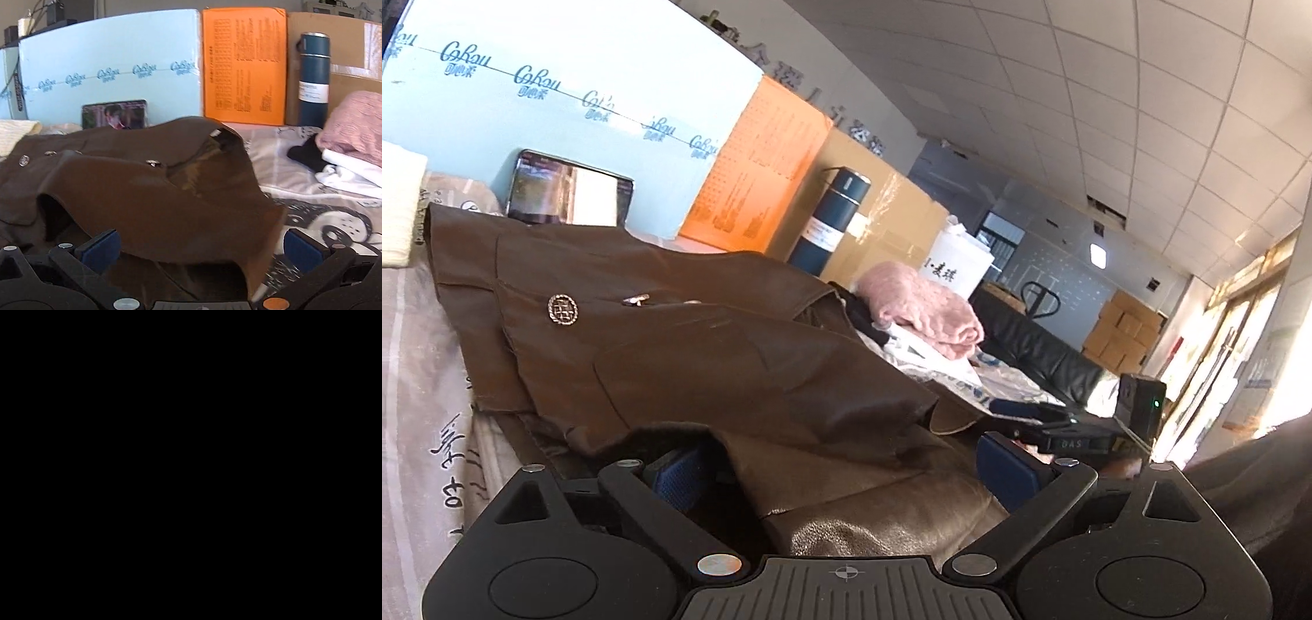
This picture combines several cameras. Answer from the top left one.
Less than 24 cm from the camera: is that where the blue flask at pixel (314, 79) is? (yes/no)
no
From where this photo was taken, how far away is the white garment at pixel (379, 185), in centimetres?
approx. 24.8 cm
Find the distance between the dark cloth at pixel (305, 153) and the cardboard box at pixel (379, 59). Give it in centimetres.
approx. 34.4 cm
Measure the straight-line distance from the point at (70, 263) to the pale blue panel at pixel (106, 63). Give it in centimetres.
approx. 54.4 cm
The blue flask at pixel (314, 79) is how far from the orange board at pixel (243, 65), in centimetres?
approx. 17.0 cm
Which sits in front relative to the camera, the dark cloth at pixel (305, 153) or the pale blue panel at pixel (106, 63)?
the dark cloth
